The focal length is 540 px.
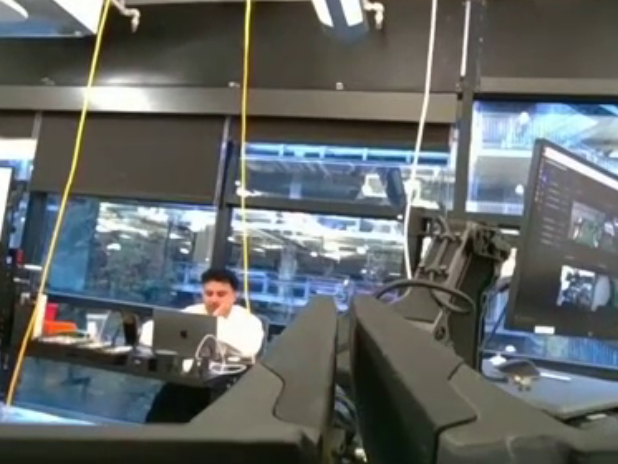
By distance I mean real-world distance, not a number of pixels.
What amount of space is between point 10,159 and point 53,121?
41.3 cm

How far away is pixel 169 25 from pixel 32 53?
1.059 meters

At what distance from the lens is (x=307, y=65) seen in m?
3.273

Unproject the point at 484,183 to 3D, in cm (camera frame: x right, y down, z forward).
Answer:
(98.9, -27.8, 306.6)

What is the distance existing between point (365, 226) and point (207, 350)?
1.331m

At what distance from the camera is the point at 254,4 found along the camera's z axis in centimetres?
339.5

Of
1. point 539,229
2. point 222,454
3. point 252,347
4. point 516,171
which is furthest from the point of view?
point 516,171

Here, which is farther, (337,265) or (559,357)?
(337,265)

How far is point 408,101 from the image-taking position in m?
3.115

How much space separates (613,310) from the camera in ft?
3.881

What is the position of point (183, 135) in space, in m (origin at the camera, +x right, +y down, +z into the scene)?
(-0.817, -0.627, 3.426)

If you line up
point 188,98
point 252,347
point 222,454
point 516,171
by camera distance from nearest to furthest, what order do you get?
1. point 222,454
2. point 252,347
3. point 516,171
4. point 188,98

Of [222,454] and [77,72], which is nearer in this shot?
[222,454]

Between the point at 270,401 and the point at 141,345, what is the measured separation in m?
2.529

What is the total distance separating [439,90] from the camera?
10.123ft

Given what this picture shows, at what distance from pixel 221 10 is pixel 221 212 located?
4.333 feet

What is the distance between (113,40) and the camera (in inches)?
140.62

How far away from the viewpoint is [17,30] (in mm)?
3574

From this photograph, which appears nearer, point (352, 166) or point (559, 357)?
point (559, 357)

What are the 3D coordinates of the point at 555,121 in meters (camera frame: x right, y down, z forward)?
(1.369, -0.614, 3.013)

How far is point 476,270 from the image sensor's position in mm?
637

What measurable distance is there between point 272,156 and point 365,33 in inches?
36.25

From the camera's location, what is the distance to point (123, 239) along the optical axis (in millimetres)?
3505
